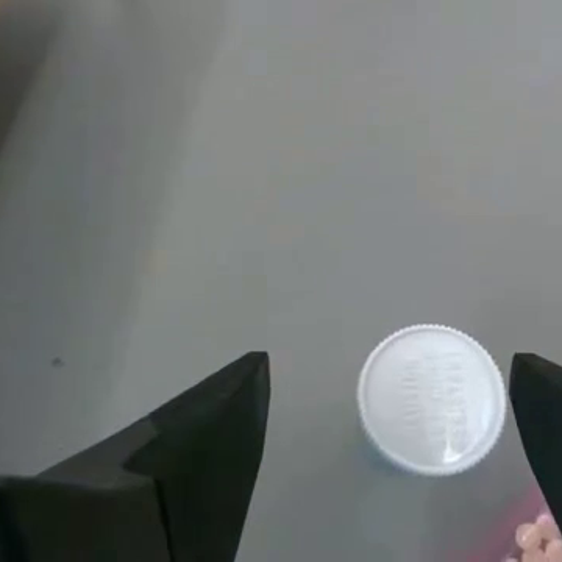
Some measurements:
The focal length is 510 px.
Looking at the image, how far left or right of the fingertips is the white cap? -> 0.2 inches to the right
